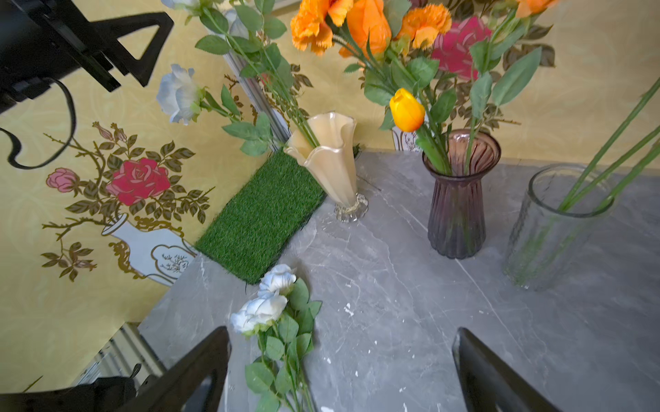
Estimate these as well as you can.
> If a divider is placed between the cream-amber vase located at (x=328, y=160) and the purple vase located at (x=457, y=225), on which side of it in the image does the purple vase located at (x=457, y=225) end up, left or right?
Right.
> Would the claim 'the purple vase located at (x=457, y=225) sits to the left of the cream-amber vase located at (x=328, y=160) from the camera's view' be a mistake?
Yes.
